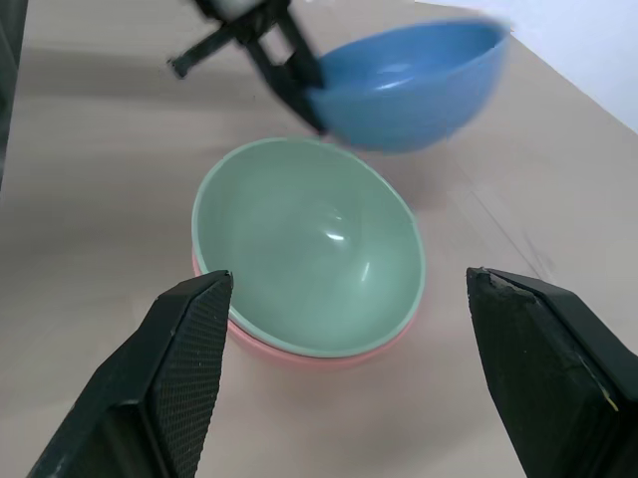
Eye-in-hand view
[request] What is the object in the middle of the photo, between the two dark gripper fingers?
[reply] It is a light green bowl.
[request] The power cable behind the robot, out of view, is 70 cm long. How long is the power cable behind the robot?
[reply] 70 cm
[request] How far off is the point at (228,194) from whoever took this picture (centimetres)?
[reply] Maybe 22.8 centimetres.
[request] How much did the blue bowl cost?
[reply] Can't tell from the photo
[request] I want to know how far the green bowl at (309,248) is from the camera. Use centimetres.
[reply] Its depth is about 26.9 centimetres.
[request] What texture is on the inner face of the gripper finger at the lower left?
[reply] Fine ridges or a grid-like texture
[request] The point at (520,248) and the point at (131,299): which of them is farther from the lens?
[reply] The point at (520,248) is farther.
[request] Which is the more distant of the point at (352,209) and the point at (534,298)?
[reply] That would be the point at (352,209).
